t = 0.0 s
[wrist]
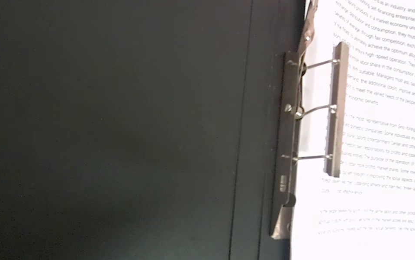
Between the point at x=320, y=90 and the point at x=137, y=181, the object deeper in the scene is the point at x=320, y=90.
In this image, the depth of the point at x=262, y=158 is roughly 15 cm.
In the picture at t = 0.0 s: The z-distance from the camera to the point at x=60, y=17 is 10 cm.
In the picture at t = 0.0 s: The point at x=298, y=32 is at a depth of 17 cm.
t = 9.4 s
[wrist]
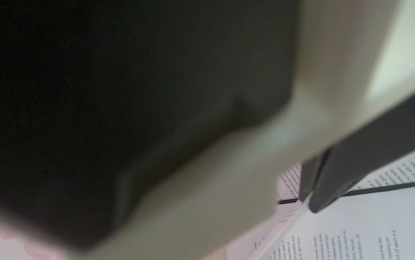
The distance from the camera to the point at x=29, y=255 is 46 cm.
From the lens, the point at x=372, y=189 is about 27 cm away.
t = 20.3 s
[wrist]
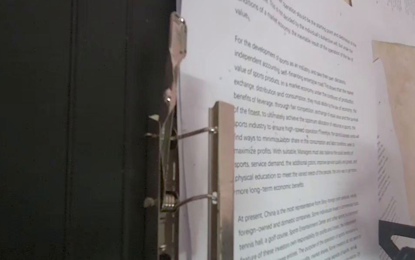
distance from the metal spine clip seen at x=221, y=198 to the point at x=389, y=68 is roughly 28 cm
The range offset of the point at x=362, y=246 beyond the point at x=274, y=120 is 6 cm.
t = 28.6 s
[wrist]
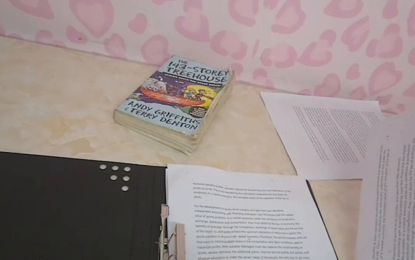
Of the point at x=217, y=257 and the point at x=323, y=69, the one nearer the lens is the point at x=217, y=257.
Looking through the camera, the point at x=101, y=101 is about 47 cm away.
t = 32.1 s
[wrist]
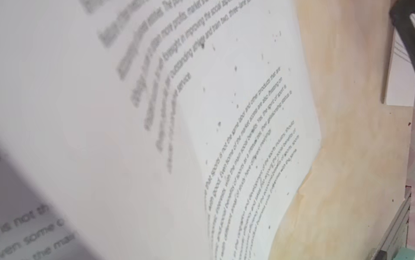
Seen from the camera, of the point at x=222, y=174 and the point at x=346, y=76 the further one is the point at x=346, y=76.
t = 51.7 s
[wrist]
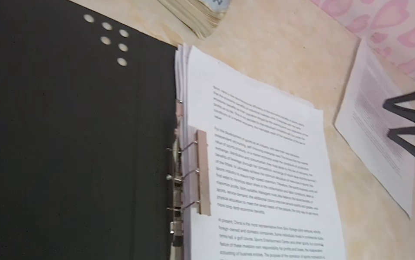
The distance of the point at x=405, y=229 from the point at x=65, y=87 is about 49 cm.
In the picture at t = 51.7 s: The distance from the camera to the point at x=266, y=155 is 31 cm.
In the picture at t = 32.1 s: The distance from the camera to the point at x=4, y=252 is 9 cm.
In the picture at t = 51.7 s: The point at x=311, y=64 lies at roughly 46 cm from the camera.
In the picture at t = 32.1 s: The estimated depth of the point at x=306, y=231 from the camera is 24 cm.
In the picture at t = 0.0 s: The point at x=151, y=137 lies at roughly 12 cm from the camera.
